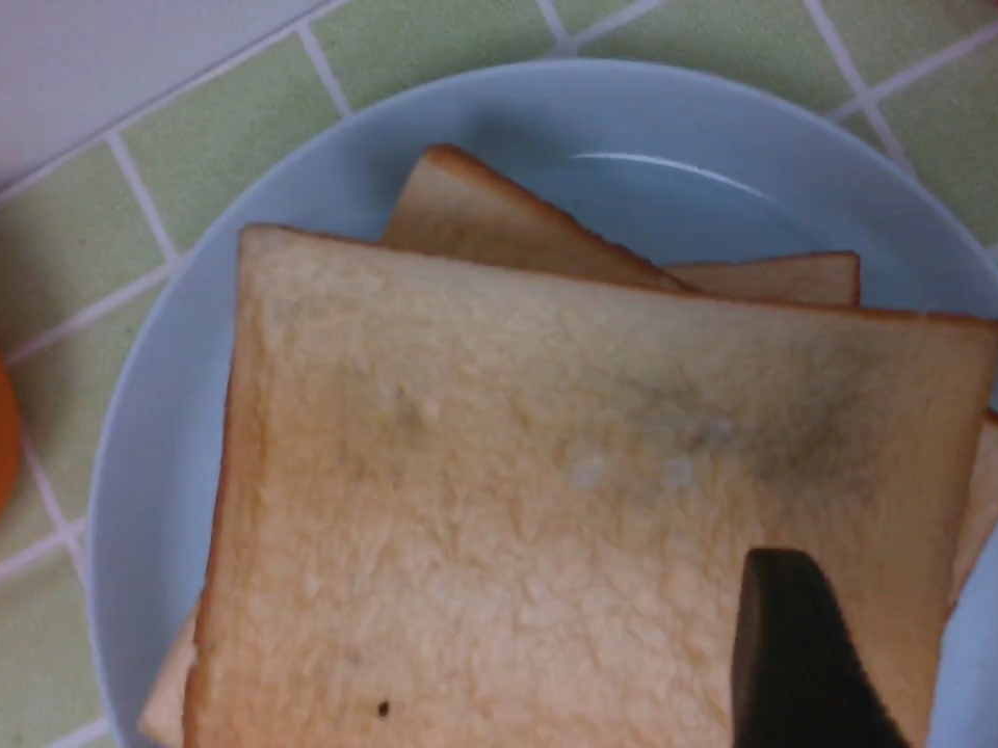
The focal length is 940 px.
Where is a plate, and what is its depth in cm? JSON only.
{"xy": [697, 167], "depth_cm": 18.7}
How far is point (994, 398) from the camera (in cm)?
17.6
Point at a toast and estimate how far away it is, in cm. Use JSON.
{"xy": [511, 479], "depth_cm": 15.3}
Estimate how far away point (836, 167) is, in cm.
17.7
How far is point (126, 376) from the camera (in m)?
0.18
